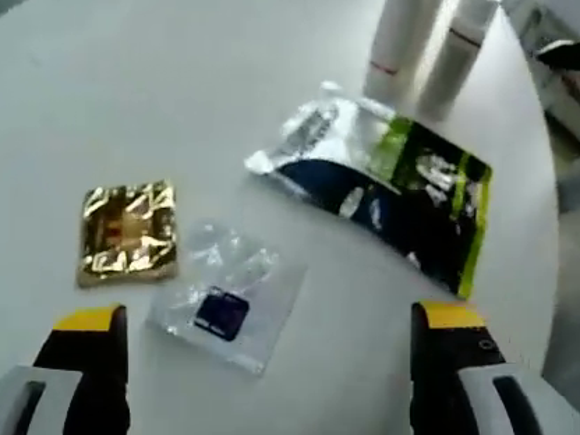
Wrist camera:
Q: depth check: pixel column 471, row 181 vs pixel column 371, row 294, which is farther
Reply in plain English.
A: When pixel column 471, row 181 and pixel column 371, row 294 are compared by camera distance, the farther is pixel column 471, row 181.
Q: What's the z-distance of pixel column 398, row 407 from the camera (cm)? Reply in plain English.
A: From the lens, pixel column 398, row 407 is about 12.1 cm away.
Q: the depth at pixel column 499, row 99 (cm)? Reply in plain English.
A: The camera sees pixel column 499, row 99 at a depth of 26.3 cm.
Q: Distance of pixel column 88, row 71 from the lens (cm)? Reply in plain English.
A: The camera depth at pixel column 88, row 71 is 21.7 cm.
Q: I'd like the distance from the camera to pixel column 222, row 39. Give it in cm. Reply in plain English.
A: The range from the camera to pixel column 222, row 39 is 25.2 cm.
Q: Let me know the depth of pixel column 347, row 260. Give it in cm. Reply in plain English.
A: The camera is separated from pixel column 347, row 260 by 15.8 cm.
